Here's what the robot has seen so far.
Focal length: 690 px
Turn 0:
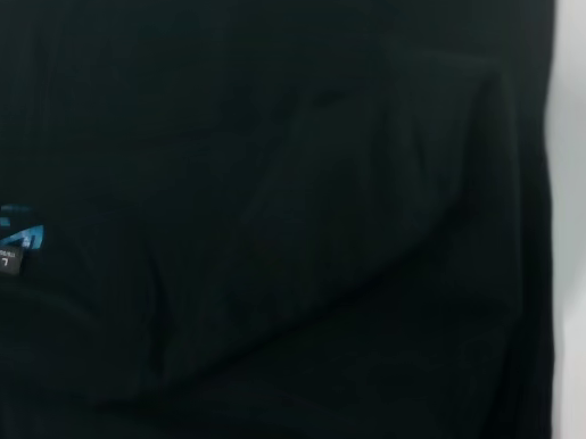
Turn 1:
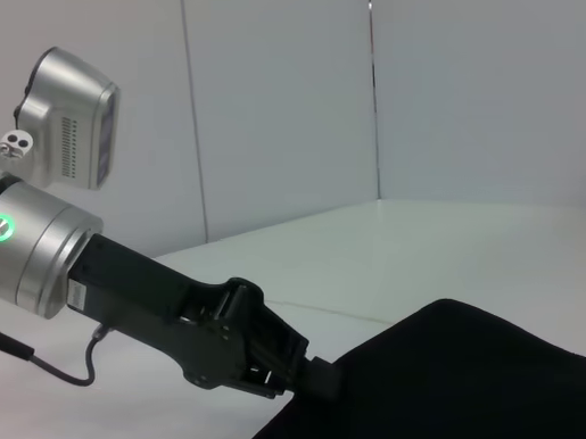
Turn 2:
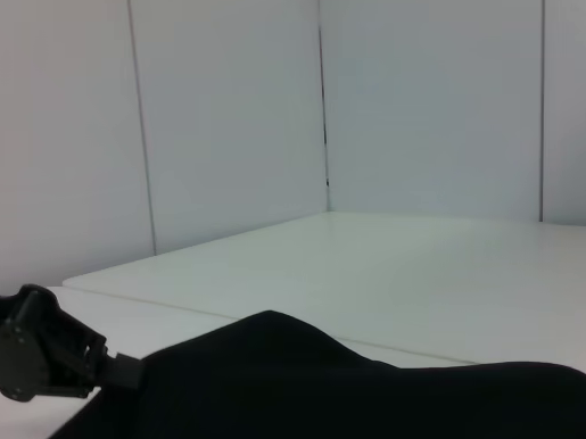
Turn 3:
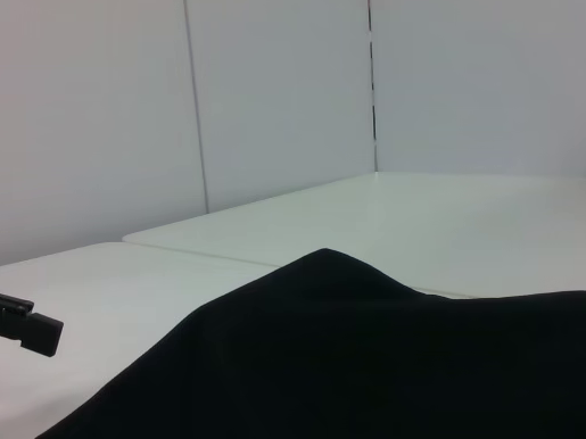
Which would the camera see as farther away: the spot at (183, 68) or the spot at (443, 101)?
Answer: The spot at (443, 101).
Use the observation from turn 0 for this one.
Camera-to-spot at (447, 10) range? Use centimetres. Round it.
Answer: 30 cm.
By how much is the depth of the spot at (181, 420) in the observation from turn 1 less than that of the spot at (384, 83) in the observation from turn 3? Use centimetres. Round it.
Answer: 83 cm.
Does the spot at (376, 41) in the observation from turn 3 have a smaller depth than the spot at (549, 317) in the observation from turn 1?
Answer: No.
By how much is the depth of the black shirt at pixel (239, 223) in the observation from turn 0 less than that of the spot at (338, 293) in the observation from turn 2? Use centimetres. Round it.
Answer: 42 cm.
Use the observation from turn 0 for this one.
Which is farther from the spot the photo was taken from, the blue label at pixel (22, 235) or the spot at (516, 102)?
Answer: The blue label at pixel (22, 235).
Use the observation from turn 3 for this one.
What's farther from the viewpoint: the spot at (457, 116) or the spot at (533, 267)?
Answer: The spot at (457, 116).
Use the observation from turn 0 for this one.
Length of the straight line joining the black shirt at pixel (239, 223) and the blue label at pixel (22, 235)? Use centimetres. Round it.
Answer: 12 cm.
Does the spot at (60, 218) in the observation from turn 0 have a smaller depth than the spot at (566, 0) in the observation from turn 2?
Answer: Yes.
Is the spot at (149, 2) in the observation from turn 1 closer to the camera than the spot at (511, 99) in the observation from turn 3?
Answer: Yes.
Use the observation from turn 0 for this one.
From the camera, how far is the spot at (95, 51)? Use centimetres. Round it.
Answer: 38 cm.
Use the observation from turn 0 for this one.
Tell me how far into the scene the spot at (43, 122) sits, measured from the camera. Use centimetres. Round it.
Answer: 37 cm.
